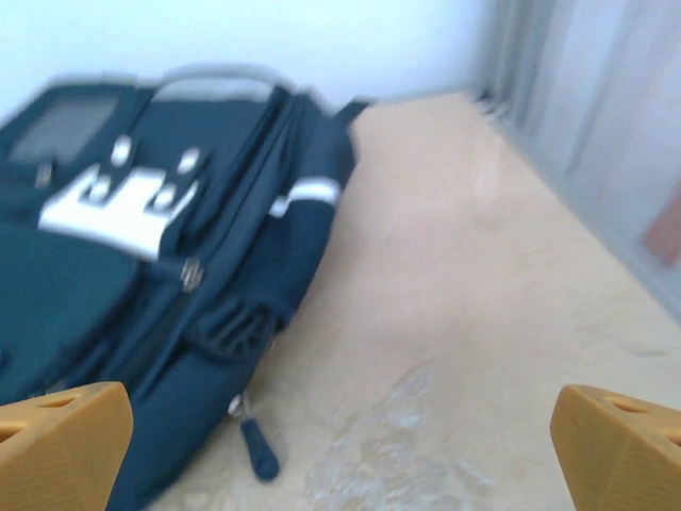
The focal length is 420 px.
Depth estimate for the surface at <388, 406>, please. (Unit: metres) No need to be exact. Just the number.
0.22
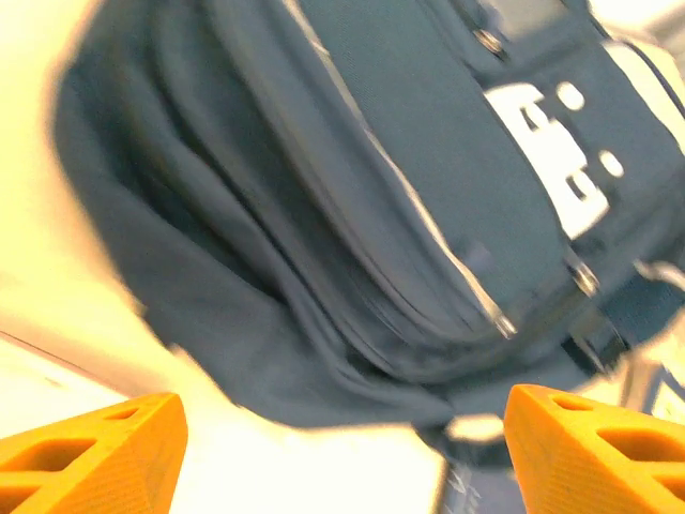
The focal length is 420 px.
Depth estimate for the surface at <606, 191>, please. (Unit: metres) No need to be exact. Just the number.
0.29
